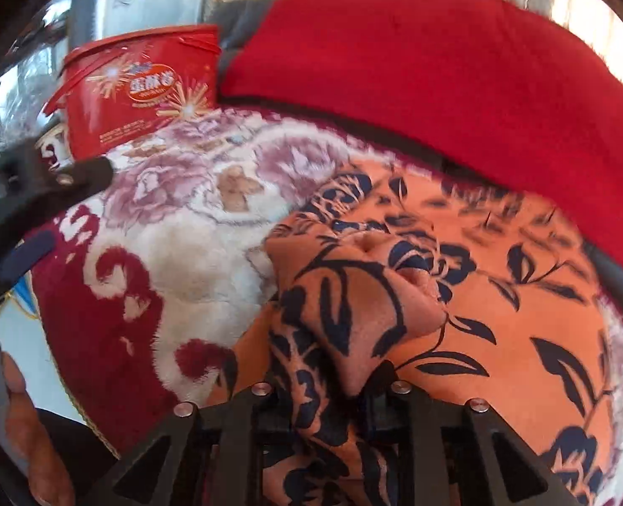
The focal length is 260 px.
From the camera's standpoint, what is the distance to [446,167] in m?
0.34

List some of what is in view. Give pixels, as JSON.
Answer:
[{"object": "bunched orange cloth", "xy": [468, 311]}]

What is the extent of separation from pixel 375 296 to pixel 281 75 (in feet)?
1.52

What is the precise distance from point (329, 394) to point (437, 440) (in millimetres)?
37

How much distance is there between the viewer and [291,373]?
7.3 centimetres

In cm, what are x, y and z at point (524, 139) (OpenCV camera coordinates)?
(32.3, -18.3, 26.6)

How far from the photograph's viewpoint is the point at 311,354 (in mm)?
75

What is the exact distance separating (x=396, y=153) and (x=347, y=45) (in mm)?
233

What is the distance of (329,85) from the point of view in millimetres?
363

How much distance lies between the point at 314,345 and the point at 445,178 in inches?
12.67

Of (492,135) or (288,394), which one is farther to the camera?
(492,135)

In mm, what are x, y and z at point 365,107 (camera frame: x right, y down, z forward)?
(81, -231, 354)

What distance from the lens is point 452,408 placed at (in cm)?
6.2

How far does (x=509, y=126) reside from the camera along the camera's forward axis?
27.3cm

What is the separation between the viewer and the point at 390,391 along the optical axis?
0.226 ft

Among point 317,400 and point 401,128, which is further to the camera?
point 401,128

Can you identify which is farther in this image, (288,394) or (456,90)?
(456,90)

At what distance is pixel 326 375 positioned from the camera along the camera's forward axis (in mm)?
74
